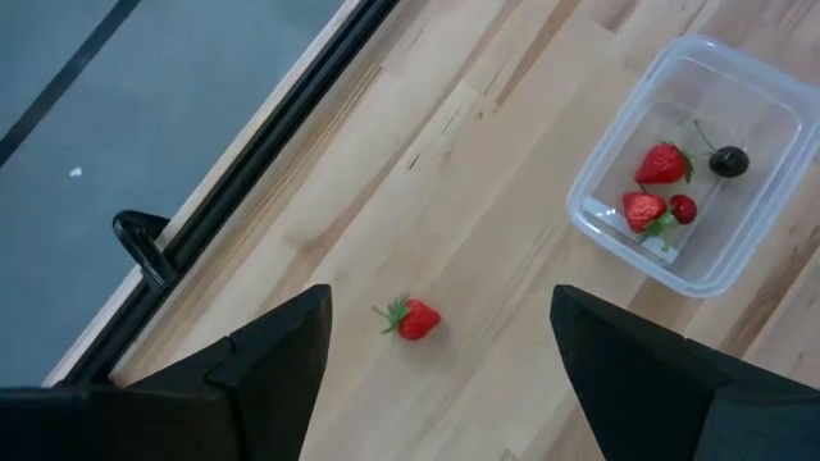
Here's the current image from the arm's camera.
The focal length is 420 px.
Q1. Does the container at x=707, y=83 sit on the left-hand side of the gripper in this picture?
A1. no

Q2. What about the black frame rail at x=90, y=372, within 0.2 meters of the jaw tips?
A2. no

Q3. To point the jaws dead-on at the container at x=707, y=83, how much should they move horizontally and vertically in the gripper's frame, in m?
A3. right 0.238 meters; up 0.057 meters

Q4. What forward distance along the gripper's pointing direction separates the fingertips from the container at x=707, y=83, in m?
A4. approximately 0.274 meters

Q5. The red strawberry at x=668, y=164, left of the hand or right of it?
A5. right

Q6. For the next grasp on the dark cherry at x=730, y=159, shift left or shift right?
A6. right

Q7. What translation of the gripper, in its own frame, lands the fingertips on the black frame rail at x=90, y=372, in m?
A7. left 0.287 meters; down 0.175 meters; forward 0.192 meters

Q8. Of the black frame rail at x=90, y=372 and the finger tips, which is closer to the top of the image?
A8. the finger tips

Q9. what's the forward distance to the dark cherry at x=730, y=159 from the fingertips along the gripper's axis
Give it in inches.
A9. approximately 8.8 inches

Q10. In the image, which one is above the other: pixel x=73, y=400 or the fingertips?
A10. the fingertips

